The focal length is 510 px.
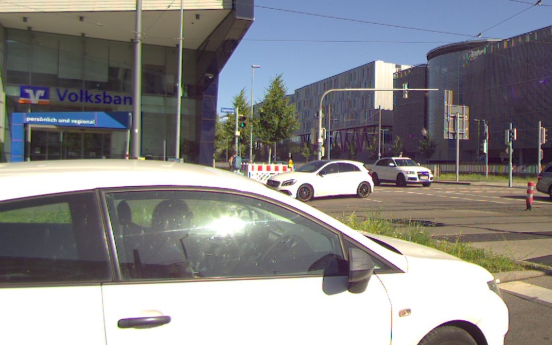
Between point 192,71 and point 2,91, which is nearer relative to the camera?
point 2,91

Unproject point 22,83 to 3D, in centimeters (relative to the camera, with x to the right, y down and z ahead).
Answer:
(-1419, -495, 3203)

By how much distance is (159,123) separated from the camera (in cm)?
3917

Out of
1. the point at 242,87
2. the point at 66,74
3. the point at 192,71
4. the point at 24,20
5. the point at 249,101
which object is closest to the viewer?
the point at 24,20

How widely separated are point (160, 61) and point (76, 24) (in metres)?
5.46

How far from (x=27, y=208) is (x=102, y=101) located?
117ft

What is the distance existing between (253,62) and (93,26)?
13.3 metres

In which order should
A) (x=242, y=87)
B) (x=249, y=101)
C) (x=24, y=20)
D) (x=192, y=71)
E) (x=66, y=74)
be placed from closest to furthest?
(x=24, y=20), (x=66, y=74), (x=192, y=71), (x=249, y=101), (x=242, y=87)

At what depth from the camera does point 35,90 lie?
32.2 meters

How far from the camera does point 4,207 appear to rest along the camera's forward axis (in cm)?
214

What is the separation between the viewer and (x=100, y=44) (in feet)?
110

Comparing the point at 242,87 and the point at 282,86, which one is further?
the point at 242,87

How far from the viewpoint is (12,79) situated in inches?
1387

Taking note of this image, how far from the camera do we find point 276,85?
121 ft

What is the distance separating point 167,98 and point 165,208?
3312 cm

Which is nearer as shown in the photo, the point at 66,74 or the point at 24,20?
the point at 24,20

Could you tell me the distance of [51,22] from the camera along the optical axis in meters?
30.8

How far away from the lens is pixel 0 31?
104ft

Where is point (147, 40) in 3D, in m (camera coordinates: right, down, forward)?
(-8.01, -8.13, 34.20)

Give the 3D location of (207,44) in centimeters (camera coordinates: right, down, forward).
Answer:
(-425, -807, 3416)

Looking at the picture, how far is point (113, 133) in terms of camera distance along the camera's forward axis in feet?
124

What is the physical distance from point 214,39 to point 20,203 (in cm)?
3189

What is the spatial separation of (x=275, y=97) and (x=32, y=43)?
14.7 m
